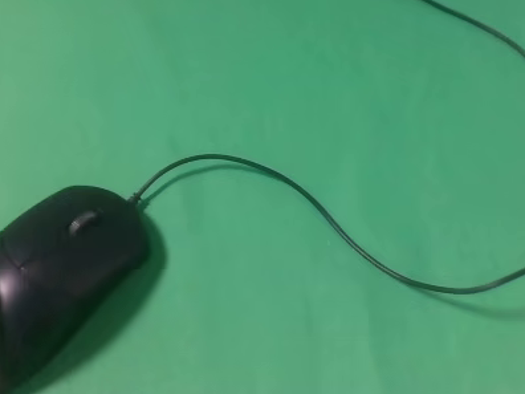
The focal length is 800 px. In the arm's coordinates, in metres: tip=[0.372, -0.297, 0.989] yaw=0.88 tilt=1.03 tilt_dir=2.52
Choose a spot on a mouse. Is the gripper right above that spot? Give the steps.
Mouse: at (69, 250)
Going straight down, the gripper lands: below the image
Error right in the image ≈ -0.130 m
Error up in the image ≈ 0.117 m
Image right, in the arm's axes = (cos(yaw), sin(yaw)) = (cos(0.88), sin(0.88)) = (0.637, 0.771)
Image up, in the arm's axes = (-sin(yaw), cos(yaw)) = (-0.771, 0.637)
Move = error right × image right + error up × image up = -0.130 × (0.637, 0.771) + 0.117 × (-0.771, 0.637) = (-0.173, -0.026) m
Goal = tip + move = (0.372, -0.297) + (-0.173, -0.026) = (0.199, -0.323) m
Distance to move = √((-0.173)² + (-0.026)²) = 0.175 m
Lined up (within 0.02 m)? 0.175 ≥ 0.02, so no
